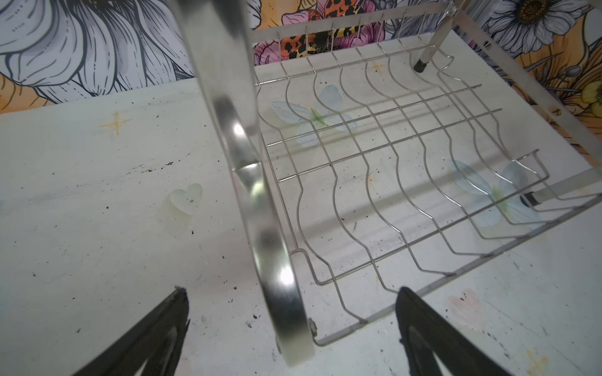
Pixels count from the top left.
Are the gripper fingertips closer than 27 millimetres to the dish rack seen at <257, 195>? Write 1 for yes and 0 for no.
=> 0
